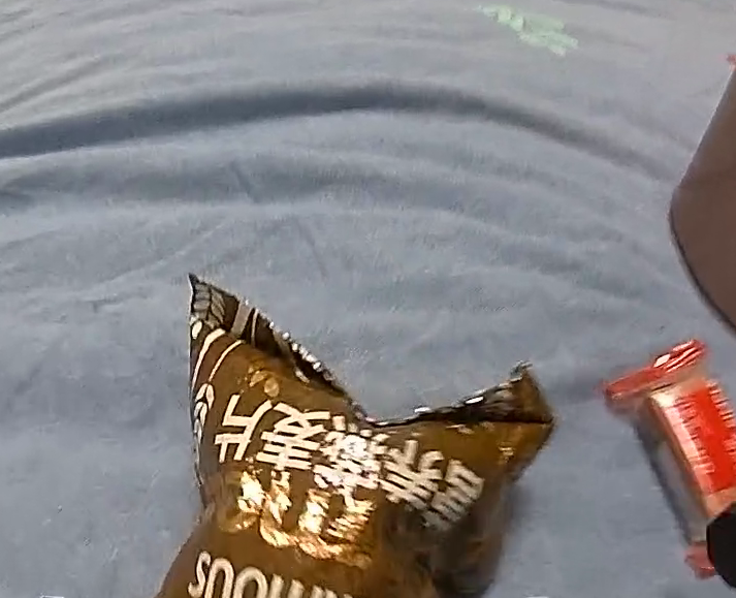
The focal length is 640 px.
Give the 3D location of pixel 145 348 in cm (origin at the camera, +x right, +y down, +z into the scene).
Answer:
(-6.1, 1.2, 16.5)

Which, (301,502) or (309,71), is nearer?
(301,502)

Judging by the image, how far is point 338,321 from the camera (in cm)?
17.3

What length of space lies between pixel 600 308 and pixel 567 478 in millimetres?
62

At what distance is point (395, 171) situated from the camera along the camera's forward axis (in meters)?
0.223

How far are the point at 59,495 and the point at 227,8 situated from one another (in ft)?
1.029

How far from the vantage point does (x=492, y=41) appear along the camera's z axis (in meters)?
0.334

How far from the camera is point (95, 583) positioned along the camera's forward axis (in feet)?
0.389

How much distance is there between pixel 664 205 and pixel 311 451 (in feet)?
0.699

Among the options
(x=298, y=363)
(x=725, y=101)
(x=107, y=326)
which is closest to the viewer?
(x=298, y=363)

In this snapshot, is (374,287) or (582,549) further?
(374,287)

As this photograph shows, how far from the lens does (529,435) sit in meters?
0.123

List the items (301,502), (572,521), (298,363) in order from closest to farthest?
1. (301,502)
2. (298,363)
3. (572,521)

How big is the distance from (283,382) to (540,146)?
0.612 feet

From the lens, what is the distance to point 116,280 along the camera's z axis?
0.183 m

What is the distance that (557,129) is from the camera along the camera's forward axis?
0.267 meters

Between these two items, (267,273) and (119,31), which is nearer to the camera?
(267,273)

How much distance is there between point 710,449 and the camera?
14.4 cm

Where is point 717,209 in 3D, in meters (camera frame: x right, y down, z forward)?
(0.133, -0.040, 0.215)

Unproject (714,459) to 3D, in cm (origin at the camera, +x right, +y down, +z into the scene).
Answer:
(9.1, 3.6, 14.2)

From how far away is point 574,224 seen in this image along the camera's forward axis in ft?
0.716

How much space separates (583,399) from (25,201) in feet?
0.656

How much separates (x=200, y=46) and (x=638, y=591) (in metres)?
0.303
